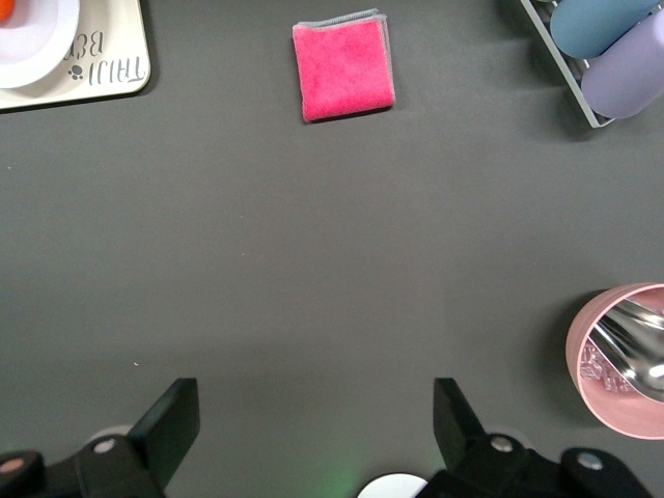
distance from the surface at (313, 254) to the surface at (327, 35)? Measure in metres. 0.284 metres.
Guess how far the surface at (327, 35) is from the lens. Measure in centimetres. 50.6 centimetres.
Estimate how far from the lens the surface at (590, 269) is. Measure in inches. 21.4 inches.
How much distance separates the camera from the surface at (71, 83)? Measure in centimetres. 54.3 centimetres.
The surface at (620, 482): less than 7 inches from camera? Yep.
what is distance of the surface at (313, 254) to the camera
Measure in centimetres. 56.1 centimetres.
